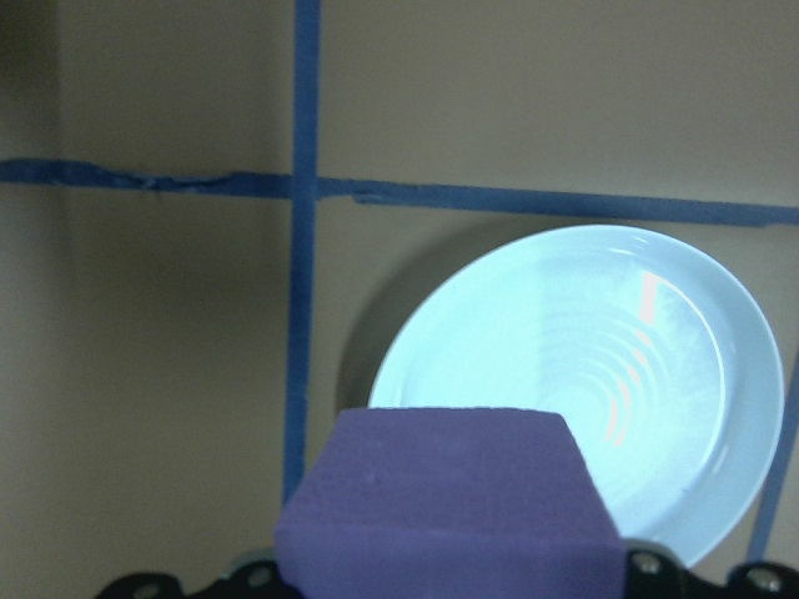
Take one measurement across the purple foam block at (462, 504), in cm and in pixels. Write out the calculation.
Real span: about 6.2 cm
Endpoints: (289, 504), (602, 504)
Apparent span = 602 - 289 = 313 px
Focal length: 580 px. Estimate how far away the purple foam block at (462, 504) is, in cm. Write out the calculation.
Depth = focal length * real span / apparent span = 580 * 6.2 / 313 = 11.5 cm
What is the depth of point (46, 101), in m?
0.226
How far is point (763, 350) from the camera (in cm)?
26.2
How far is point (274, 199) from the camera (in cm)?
24.1
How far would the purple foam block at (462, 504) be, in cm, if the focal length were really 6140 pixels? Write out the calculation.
Depth = focal length * real span / apparent span = 6140 * 6.2 / 313 = 121.6 cm
